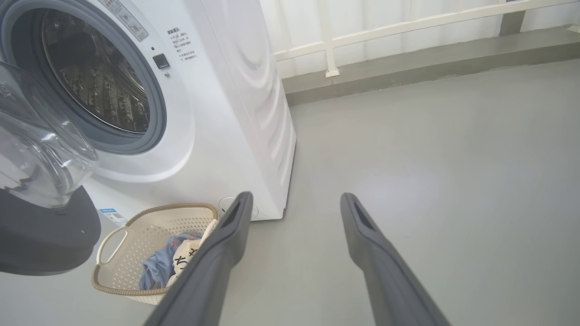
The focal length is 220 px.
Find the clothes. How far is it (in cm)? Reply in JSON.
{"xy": [167, 262], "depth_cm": 54.7}
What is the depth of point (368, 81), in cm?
109.3
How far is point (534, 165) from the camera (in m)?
0.565
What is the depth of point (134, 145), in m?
0.528
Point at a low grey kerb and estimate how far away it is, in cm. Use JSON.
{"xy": [431, 55], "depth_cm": 108.9}
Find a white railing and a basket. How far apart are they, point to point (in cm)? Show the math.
White railing: pixel (409, 25), depth ≈ 103.2 cm
Basket: pixel (136, 235), depth ≈ 62.5 cm
Difference in the image plane ≈ 134.9 cm
Depth difference = 103.2 − 62.5 = 40.7 cm
Total distance = √(difference in the image plane² + depth difference²) = √(134.9² + 40.7²) = 140.9 cm
